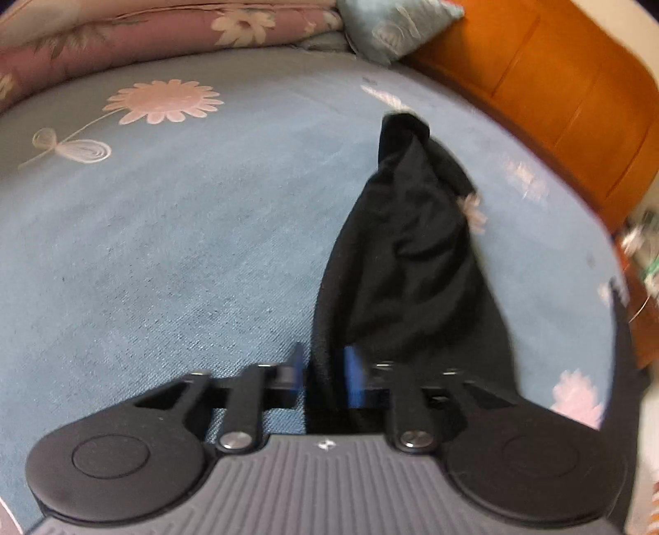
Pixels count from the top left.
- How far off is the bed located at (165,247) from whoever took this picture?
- Close to 16.8 cm.
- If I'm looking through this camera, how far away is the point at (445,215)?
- Around 23.6 cm.
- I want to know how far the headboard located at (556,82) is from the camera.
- Estimated at 58.8 cm.
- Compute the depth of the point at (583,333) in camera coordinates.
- I'd estimate 28.2 cm.
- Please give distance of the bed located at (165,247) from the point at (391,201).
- Best guess: 17.4 cm.
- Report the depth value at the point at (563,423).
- It's roughly 5.3 cm from the lens.
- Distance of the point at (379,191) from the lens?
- Approximately 23.9 cm.
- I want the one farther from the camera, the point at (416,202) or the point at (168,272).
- The point at (416,202) sits farther back.
